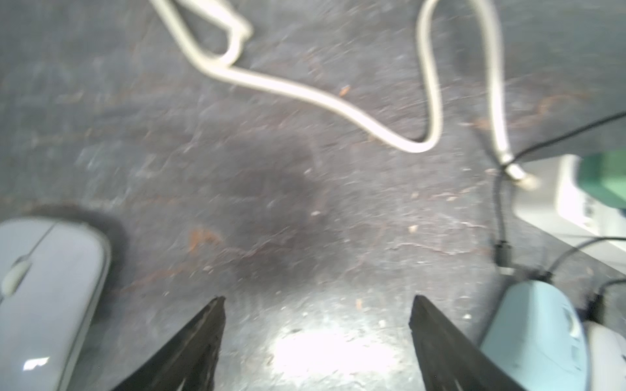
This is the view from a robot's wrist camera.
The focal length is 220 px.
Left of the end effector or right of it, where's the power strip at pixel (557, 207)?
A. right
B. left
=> A
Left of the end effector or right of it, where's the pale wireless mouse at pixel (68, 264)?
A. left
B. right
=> A
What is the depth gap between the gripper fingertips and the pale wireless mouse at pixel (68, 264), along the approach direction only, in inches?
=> 0.7 in
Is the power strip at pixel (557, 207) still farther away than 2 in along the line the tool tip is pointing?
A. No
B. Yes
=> B
